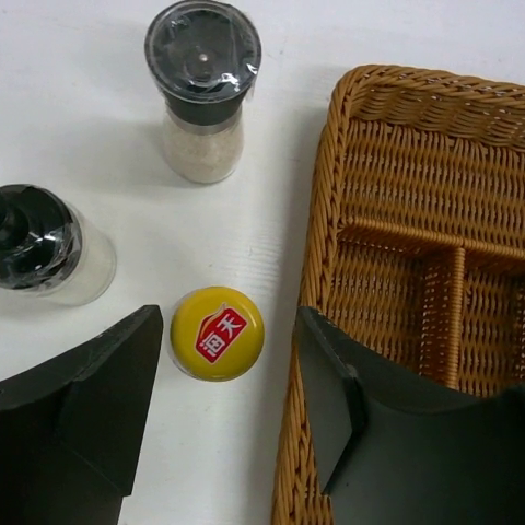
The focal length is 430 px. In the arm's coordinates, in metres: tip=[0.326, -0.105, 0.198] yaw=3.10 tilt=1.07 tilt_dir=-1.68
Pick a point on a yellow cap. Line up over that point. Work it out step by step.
Yellow cap: pixel (217, 333)
Going straight down, the gripper lands at: (226, 316)
Gap right in the image: about -0.003 m
Gap up in the image: about -0.006 m
Image right, in the arm's axes = (cos(yaw), sin(yaw)) = (cos(3.10), sin(3.10)) = (-0.999, 0.042)
Image up, in the arm's axes = (-sin(yaw), cos(yaw)) = (-0.042, -0.999)
Move = gap right * image right + gap up * image up = -0.003 * (-0.999, 0.042) + (-0.006) * (-0.042, -0.999) = (0.003, 0.006) m
New position = tip + move = (0.326, -0.105) + (0.003, 0.006) = (0.329, -0.099) m
Distance to move = sqrt(0.003^2 + 0.006^2) = 0.007 m
Lined up already (within 0.02 m)? 0.007 < 0.02, so yes
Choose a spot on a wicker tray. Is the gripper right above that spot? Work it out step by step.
Wicker tray: pixel (445, 219)
Going straight down, the gripper lands at: (226, 316)
Gap right in the image: about 0.199 m
Gap up in the image: about 0.095 m
Image right, in the arm's axes = (cos(yaw), sin(yaw)) = (cos(3.10), sin(3.10)) = (-0.999, 0.042)
Image up, in the arm's axes = (-sin(yaw), cos(yaw)) = (-0.042, -0.999)
Move = gap right * image right + gap up * image up = 0.199 * (-0.999, 0.042) + 0.095 * (-0.042, -0.999) = (-0.203, -0.087) m
New position = tip + move = (0.326, -0.105) + (-0.203, -0.087) = (0.123, -0.192) m
Distance to move = sqrt((-0.203)^2 + (-0.087)^2) = 0.221 m
Lined up (within 0.02 m)? 0.221 >= 0.02, so no
